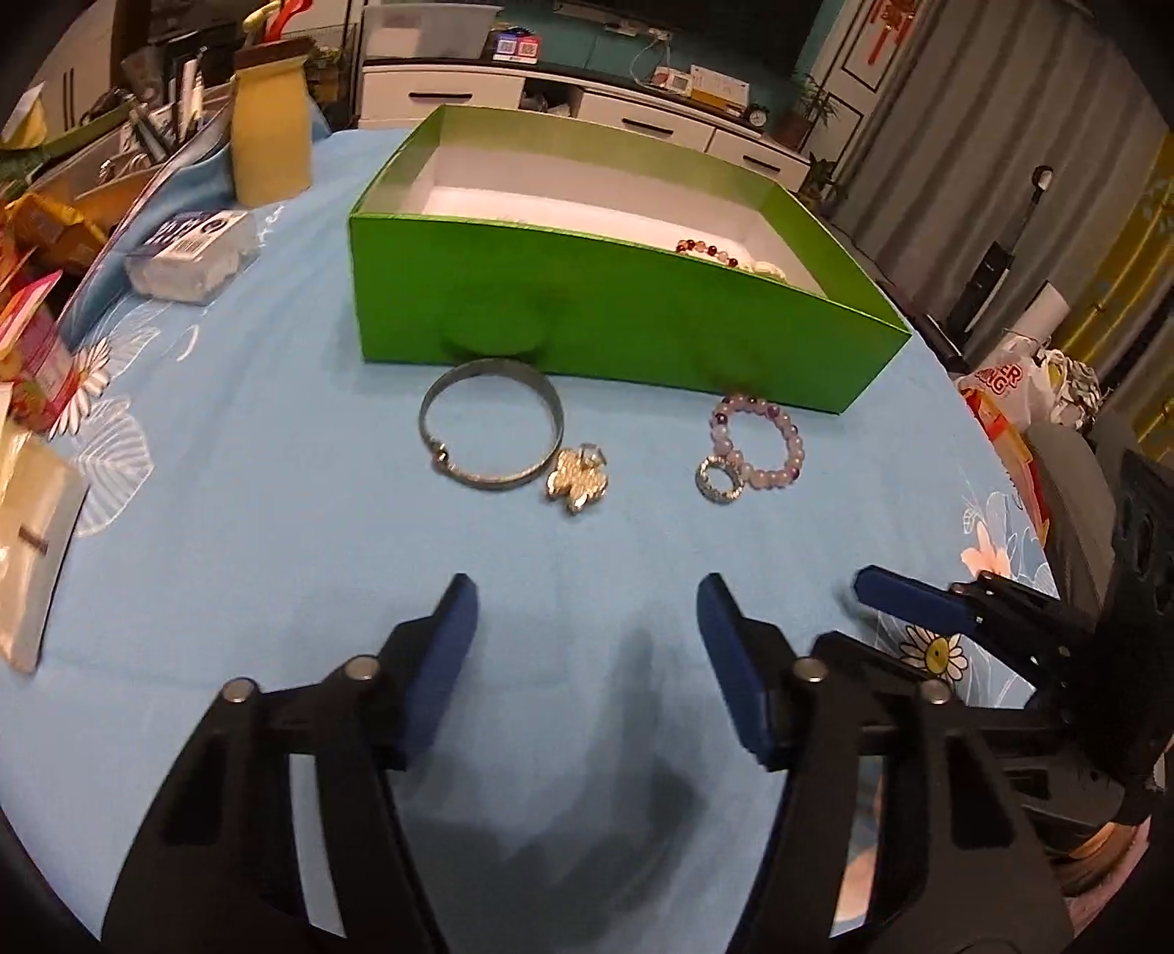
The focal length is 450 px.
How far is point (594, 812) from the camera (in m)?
0.108
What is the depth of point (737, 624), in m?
0.092
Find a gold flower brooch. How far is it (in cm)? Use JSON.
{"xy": [578, 483], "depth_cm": 16.2}
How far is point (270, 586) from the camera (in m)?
0.119
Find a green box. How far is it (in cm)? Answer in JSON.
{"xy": [609, 309], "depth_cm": 17.4}
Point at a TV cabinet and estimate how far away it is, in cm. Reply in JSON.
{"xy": [587, 110], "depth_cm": 135.4}
